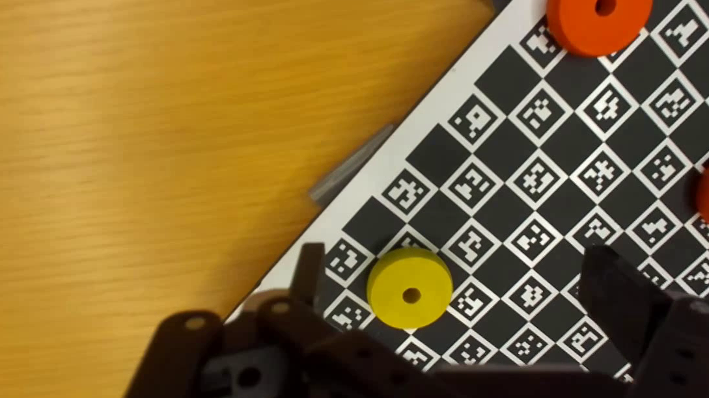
required jaw opening for the yellow round block = 4 centimeters
real distance the yellow round block at <410, 280> to the black-and-white chequered board at <543, 160> = 8 centimeters
